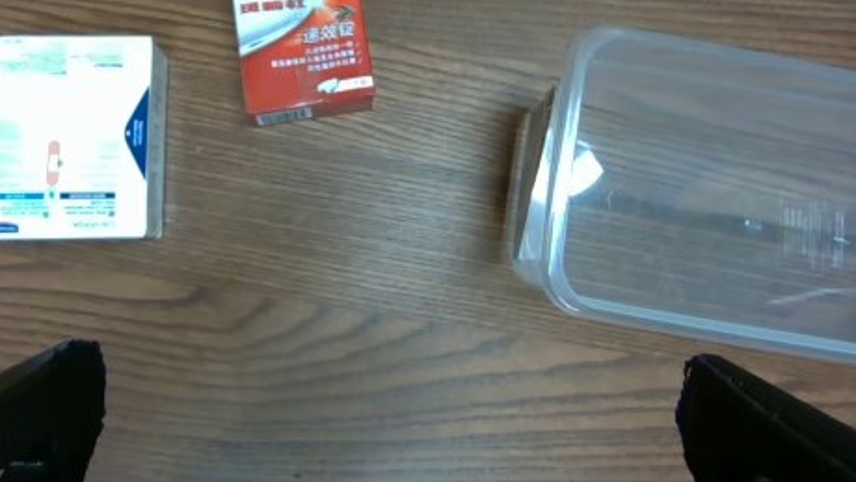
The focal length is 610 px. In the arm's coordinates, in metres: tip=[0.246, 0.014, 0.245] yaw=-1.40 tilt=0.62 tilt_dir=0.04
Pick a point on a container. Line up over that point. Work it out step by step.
Container: pixel (728, 168)
Going straight down, the gripper lands at: (345, 292)
Offset right in the image ~ 0.238 m
Offset up in the image ~ 0.077 m
Image right, in the arm's axes = (cos(yaw), sin(yaw)) = (cos(-1.40), sin(-1.40)) = (0.170, -0.985)
Image up, in the arm's axes = (-sin(yaw), cos(yaw)) = (0.985, 0.170)
Move = offset right * image right + offset up * image up = 0.238 * (0.170, -0.985) + 0.077 * (0.985, 0.170) = (0.116, -0.221) m
Goal = tip + move = (0.246, 0.014) + (0.116, -0.221) = (0.362, -0.207) m
Distance to move = sqrt(0.116**2 + (-0.221)**2) = 0.250 m
Lined up before the move (within 0.02 m)? 0.250 >= 0.02, so no
